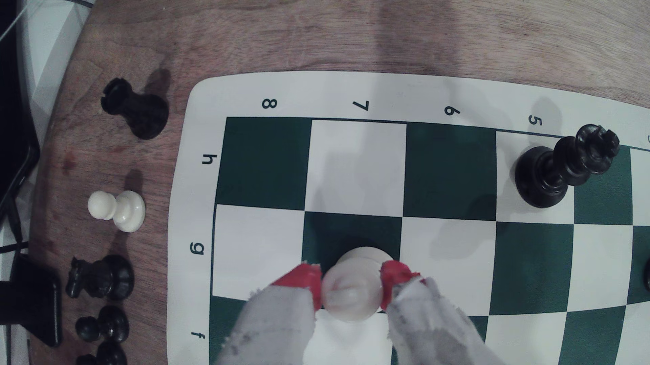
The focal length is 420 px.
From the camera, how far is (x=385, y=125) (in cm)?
16.3

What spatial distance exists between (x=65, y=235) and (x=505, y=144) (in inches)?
8.58

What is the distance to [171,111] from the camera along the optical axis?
175 millimetres

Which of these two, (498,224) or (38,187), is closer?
(498,224)

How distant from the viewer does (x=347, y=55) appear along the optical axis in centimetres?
17.0

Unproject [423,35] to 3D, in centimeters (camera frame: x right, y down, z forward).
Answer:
(3.6, -6.8, 16.9)

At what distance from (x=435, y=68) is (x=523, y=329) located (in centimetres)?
11.5

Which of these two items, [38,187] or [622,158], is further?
[38,187]

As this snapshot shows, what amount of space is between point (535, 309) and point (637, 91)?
0.412ft

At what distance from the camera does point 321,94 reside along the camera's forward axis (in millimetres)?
167

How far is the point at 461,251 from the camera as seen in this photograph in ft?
0.50

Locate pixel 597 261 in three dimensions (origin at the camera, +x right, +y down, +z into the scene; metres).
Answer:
(0.111, 0.030, 0.146)

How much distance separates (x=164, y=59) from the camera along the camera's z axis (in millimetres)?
180

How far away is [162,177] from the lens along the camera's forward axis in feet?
0.56

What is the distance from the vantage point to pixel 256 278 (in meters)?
0.16

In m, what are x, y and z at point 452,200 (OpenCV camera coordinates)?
(0.042, 0.004, 0.156)

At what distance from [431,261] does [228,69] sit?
120 mm

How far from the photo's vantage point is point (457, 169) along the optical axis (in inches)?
6.21

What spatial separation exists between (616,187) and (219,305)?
0.18 m

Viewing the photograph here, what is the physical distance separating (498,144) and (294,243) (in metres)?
0.09
